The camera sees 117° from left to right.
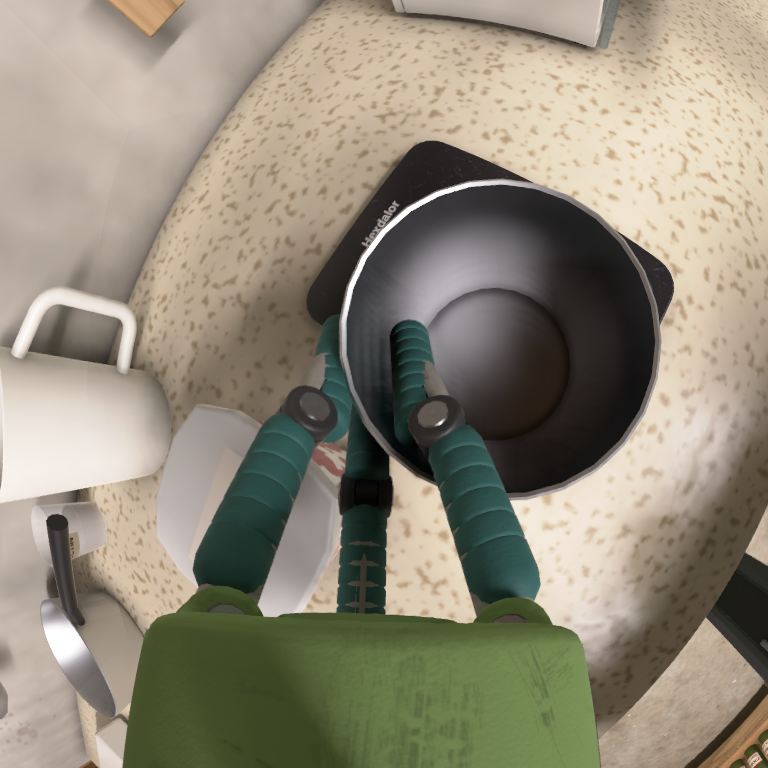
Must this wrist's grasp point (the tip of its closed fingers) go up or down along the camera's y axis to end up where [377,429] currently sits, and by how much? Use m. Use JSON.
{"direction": "down", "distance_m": 0.018}

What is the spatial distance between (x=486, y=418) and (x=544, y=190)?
113mm

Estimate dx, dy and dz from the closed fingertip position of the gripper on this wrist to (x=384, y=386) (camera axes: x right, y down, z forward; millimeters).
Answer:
(4, 7, -1)

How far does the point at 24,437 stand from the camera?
0.550 ft

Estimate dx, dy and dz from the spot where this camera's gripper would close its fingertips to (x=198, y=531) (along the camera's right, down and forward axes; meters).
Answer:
(-0.103, 0.091, 0.058)

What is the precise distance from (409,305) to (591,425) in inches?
3.31

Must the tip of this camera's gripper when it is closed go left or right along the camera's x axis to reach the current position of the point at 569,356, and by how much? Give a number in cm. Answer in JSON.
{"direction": "right", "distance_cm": 9.4}

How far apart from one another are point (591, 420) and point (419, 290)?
0.273 feet

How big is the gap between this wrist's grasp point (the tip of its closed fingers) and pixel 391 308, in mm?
23

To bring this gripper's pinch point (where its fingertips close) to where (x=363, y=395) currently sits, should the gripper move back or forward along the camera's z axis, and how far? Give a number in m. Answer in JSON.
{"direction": "back", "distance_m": 0.023}

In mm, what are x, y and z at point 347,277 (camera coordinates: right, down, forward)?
(-26, -75, 257)

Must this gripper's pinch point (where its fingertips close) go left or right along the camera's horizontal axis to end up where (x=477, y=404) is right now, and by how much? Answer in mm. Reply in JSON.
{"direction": "right", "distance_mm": 49}

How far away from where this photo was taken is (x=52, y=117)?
171mm

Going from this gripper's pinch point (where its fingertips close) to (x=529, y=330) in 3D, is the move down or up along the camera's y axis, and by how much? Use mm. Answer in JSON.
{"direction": "up", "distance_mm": 20}

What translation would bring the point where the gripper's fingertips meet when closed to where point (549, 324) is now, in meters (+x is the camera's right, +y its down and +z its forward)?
(0.085, -0.023, 0.042)

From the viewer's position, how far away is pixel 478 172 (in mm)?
236

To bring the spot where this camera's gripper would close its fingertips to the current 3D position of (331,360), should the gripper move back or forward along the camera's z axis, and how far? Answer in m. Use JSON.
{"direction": "back", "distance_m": 0.022}

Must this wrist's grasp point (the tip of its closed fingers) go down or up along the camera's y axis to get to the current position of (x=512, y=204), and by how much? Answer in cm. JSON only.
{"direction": "up", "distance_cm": 5.0}

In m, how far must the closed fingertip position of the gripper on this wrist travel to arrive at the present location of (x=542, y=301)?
0.095

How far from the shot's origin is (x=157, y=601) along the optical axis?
0.318m
